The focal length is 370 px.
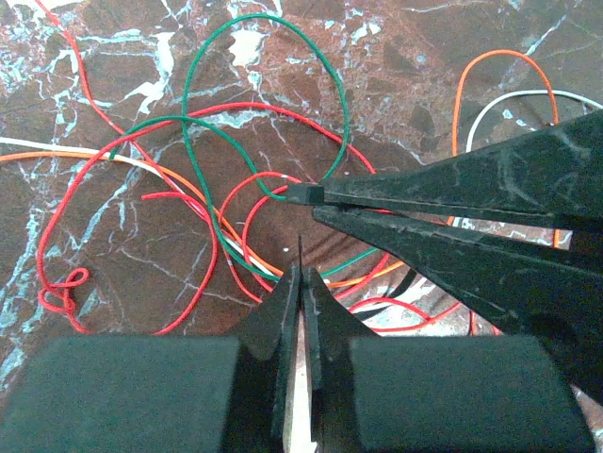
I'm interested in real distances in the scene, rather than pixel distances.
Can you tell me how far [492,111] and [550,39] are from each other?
6.6 centimetres

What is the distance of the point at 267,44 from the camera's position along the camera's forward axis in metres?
0.182

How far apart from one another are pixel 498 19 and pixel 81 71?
0.225 metres

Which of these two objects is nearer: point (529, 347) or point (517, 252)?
point (529, 347)

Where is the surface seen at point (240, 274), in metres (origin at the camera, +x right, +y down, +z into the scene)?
(-0.028, 0.021, 0.166)

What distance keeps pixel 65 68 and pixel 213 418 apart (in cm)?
18.8

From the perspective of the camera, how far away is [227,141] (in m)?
0.173

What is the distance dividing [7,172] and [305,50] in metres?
0.146

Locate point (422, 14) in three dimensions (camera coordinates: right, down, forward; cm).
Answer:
(6.6, -11.8, 20.2)

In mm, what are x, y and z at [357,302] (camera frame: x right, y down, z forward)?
(26, 35, 175)

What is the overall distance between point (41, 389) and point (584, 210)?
0.073 m

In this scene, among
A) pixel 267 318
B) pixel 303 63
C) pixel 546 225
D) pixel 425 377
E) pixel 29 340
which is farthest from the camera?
pixel 303 63

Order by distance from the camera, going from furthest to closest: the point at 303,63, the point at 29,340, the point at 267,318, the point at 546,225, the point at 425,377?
the point at 303,63 > the point at 29,340 > the point at 267,318 > the point at 546,225 > the point at 425,377

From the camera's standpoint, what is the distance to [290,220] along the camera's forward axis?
0.174 metres

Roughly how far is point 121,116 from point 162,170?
1.23 inches

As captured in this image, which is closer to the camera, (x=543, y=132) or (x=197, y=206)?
(x=543, y=132)

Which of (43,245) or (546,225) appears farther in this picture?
(43,245)

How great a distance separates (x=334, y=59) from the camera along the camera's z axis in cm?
18.8

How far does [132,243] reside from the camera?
15.9 centimetres

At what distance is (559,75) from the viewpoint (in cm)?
21.6

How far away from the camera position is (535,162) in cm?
6.4

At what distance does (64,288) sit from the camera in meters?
0.152

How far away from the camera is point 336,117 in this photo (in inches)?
7.27
